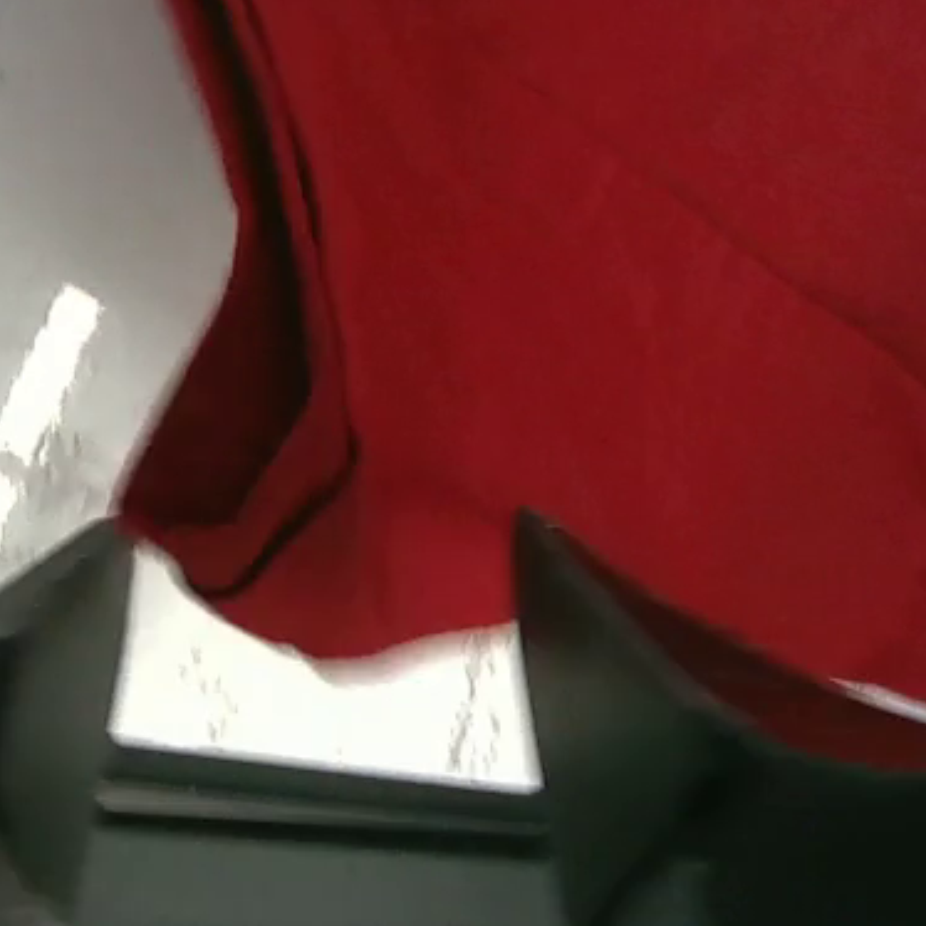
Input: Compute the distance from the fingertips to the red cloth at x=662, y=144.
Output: Roughly 18.4 centimeters.
